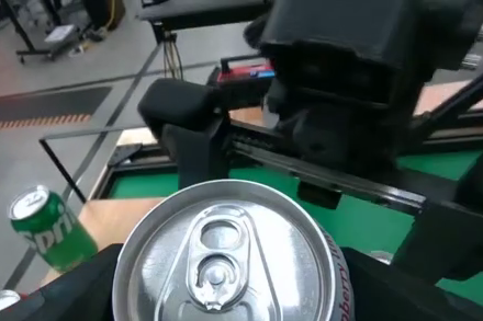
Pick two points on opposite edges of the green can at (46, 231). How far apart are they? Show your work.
Actual span ≈ 6.4 cm
Endpoints: (29, 246), (72, 211)
Span in the image = √((72 − 29)² + (246 − 211)²) = 55 px
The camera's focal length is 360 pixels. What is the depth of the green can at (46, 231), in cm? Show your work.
Distance from the camera = focal length × actual span ÷ span in the image = 360 × 6.4 ÷ 55 = 41.9 cm
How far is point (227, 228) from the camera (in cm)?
9.2
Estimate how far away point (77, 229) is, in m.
0.46
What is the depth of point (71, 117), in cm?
279.8
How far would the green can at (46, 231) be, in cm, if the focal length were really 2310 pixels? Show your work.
Distance from the camera = focal length × actual span ÷ span in the image = 2310 × 6.4 ÷ 55 = 268.8 cm
